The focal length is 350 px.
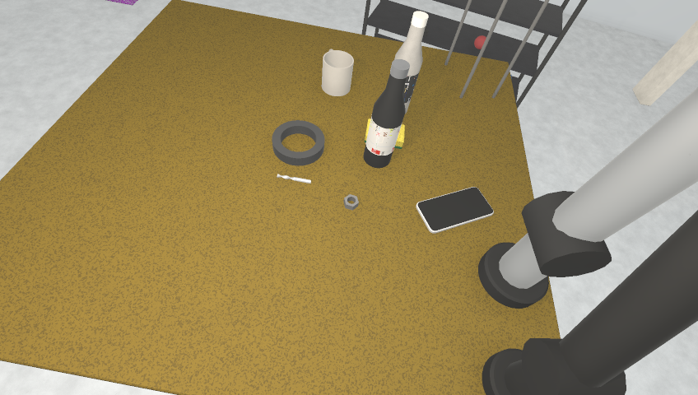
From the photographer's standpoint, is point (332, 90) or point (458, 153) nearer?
point (458, 153)

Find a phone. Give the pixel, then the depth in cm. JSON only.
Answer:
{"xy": [453, 209], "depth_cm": 68.9}

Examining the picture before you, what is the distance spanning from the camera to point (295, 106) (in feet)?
2.698

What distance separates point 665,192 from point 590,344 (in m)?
0.172

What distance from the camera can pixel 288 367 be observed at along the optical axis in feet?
1.659

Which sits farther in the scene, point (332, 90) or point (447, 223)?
point (332, 90)

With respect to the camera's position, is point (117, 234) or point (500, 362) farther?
point (117, 234)

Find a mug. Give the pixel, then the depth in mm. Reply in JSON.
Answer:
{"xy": [336, 76], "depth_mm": 812}

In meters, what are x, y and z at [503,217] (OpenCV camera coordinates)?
(0.312, 0.041, 0.701)

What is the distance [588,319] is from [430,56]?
83.9 centimetres

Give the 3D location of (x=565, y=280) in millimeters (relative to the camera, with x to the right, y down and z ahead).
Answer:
(868, 331, 1387)

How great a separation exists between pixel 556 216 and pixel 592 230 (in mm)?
46

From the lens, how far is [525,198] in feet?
2.414

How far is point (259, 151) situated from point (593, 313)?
2.026 feet

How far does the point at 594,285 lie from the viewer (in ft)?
4.554

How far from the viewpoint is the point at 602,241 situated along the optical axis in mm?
447

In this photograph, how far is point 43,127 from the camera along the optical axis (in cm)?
154.6

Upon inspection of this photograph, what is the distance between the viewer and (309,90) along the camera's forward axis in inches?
33.93

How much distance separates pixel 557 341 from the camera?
406 millimetres

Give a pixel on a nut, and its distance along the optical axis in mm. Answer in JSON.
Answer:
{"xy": [352, 199], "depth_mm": 680}
